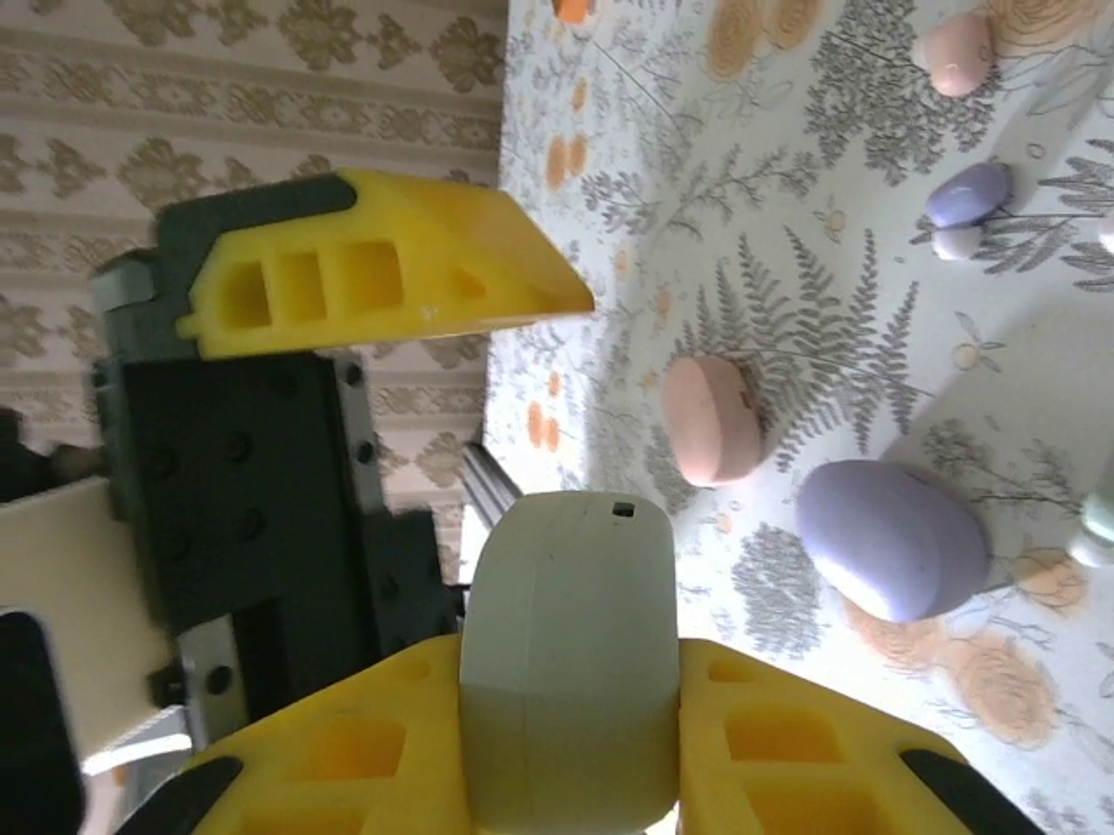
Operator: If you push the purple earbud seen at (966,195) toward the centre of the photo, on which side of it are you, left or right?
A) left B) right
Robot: B
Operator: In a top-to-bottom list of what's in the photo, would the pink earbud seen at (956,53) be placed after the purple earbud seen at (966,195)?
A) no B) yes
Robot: A
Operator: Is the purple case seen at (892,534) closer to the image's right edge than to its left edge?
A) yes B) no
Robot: A
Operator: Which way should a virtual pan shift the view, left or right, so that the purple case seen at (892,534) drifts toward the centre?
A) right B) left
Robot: A
